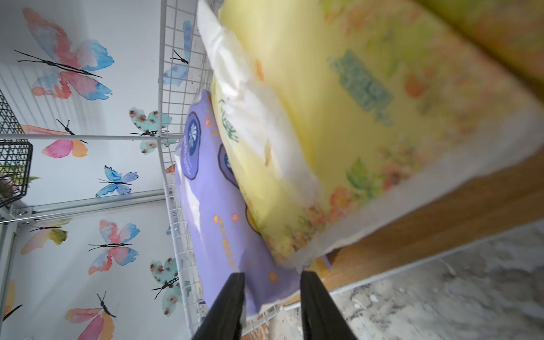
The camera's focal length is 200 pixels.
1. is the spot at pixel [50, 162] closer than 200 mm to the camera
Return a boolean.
false
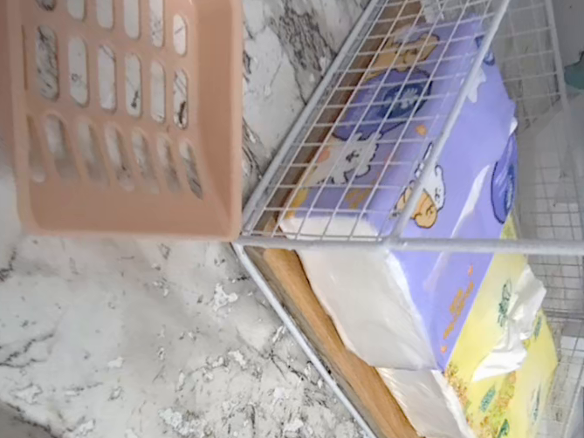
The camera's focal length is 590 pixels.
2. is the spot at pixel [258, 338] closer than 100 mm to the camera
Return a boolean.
false
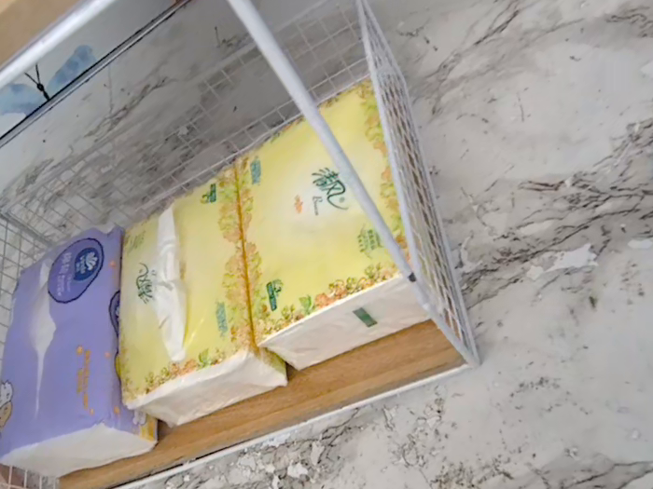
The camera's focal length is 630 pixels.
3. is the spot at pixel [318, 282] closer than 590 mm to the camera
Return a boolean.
true
